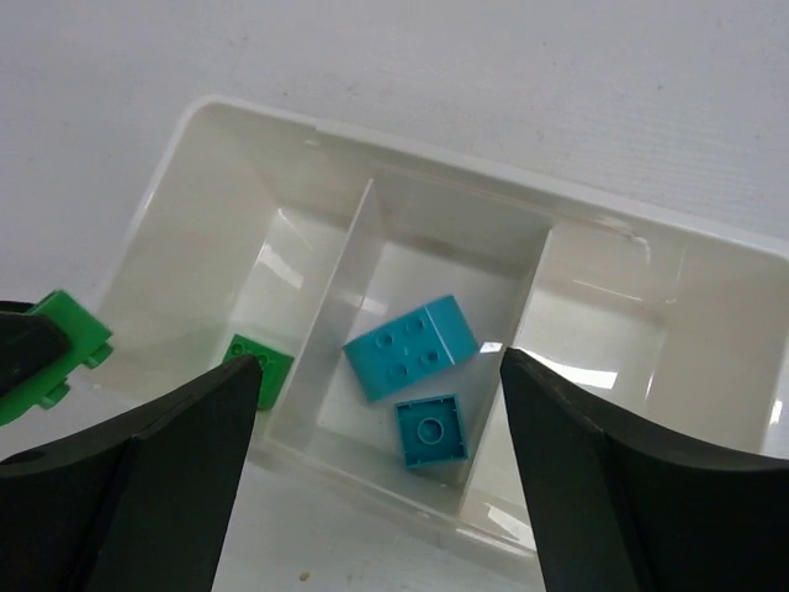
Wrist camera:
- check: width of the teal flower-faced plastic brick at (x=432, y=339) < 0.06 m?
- Yes.
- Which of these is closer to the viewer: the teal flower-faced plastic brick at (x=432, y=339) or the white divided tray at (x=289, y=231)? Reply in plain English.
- It's the teal flower-faced plastic brick.
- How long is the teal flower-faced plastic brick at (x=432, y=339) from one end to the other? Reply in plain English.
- It measures roughly 0.059 m.
